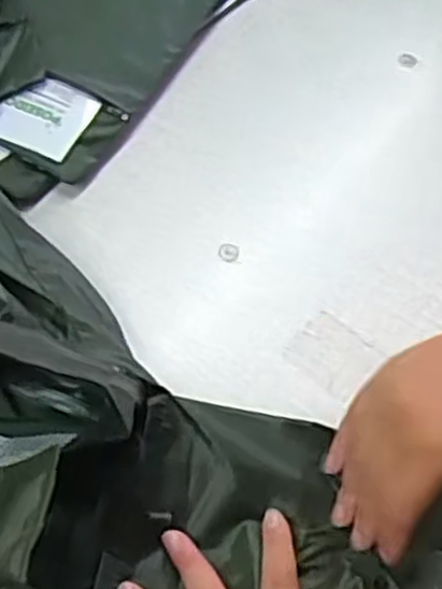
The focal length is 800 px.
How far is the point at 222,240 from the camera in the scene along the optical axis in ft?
1.89

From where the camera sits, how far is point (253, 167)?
0.62 metres

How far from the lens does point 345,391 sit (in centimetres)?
51.7

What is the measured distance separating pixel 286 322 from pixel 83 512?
0.18 m

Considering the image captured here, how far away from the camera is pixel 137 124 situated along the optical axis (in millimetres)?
620

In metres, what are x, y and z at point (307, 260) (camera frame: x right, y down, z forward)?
(0.061, -0.024, 0.571)

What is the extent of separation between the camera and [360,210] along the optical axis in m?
0.60

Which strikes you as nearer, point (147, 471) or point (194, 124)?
point (147, 471)

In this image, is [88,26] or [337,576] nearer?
[337,576]

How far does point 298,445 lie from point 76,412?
14.1 centimetres

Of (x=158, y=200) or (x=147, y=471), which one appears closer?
(x=147, y=471)

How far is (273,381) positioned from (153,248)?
13.2 centimetres

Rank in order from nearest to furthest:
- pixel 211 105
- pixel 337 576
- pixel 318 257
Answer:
pixel 337 576 → pixel 318 257 → pixel 211 105

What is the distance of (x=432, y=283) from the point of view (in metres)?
0.56

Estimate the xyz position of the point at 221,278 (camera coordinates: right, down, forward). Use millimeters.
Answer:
(0, -11, 559)

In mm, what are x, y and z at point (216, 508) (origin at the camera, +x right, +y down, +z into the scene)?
(-3, 125, 464)

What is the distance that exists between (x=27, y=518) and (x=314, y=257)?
0.28 metres

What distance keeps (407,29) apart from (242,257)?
274 mm

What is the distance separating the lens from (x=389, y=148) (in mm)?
628

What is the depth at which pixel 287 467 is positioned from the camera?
0.47 meters

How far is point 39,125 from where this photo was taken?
1.959ft

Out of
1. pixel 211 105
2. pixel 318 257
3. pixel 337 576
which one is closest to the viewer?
pixel 337 576

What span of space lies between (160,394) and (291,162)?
0.24 m
